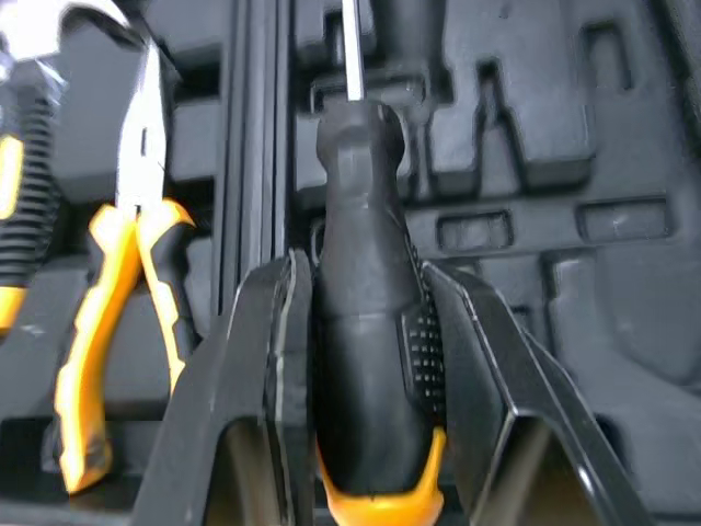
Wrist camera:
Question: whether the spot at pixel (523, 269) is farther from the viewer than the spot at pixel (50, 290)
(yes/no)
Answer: no

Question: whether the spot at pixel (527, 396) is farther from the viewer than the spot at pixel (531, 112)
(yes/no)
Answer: no

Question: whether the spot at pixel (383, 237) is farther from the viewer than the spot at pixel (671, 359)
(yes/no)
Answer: no

